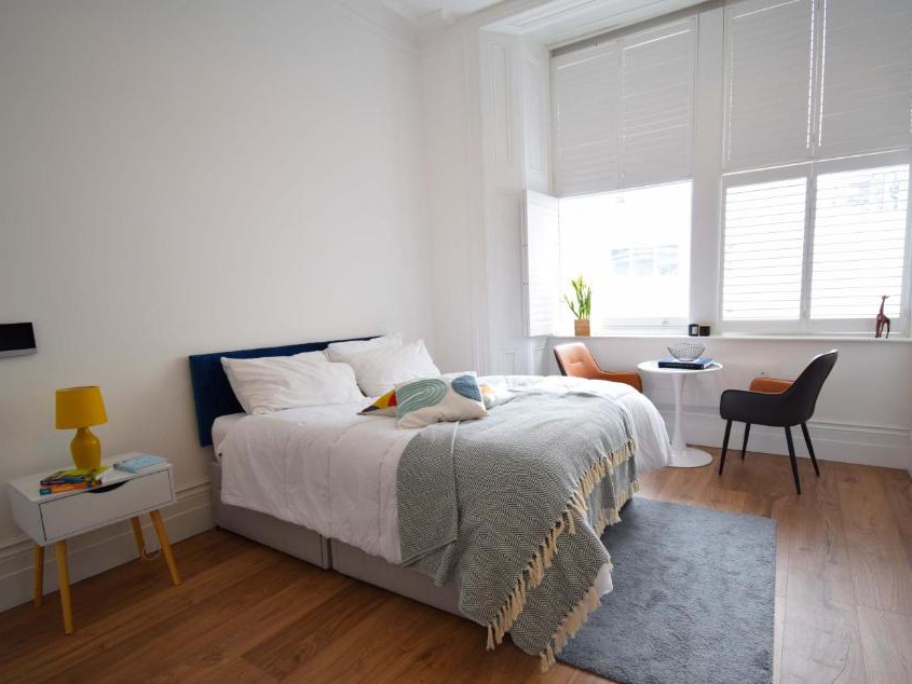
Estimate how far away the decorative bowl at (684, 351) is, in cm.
386.3
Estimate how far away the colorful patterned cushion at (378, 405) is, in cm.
260.0
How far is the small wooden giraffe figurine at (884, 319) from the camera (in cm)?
358.8
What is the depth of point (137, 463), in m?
2.299
